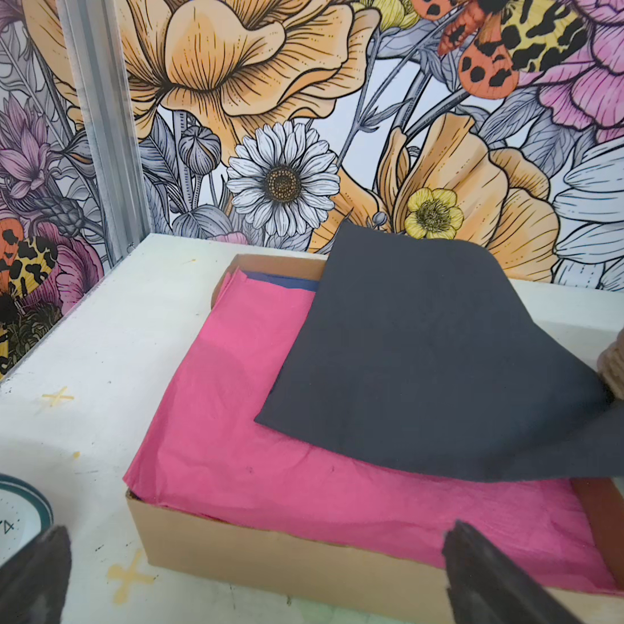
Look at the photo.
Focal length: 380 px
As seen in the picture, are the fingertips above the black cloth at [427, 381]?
Nope
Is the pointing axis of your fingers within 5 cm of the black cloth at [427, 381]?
Nope
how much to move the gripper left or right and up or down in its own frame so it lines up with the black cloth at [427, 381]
10.1 cm to the right, then 3.9 cm down
